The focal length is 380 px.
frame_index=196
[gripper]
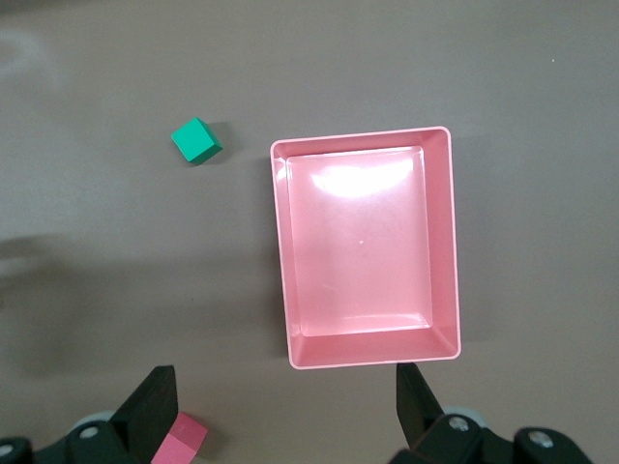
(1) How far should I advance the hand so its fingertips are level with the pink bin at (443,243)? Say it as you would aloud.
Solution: Thirty-eight centimetres
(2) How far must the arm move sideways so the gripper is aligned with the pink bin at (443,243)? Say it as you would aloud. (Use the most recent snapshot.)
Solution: Twenty-one centimetres to the right
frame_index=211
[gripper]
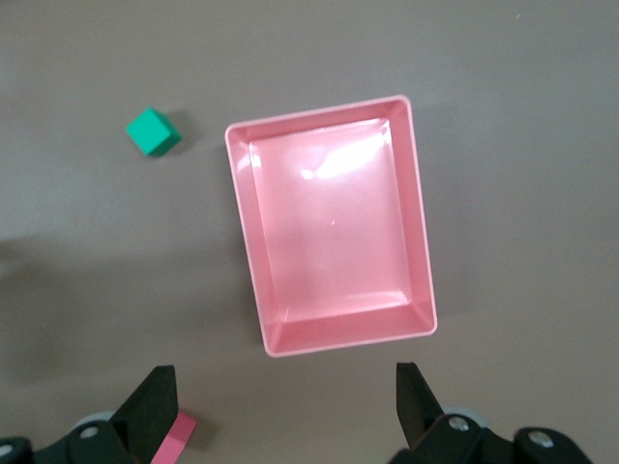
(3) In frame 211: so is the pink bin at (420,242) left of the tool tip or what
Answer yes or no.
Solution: No
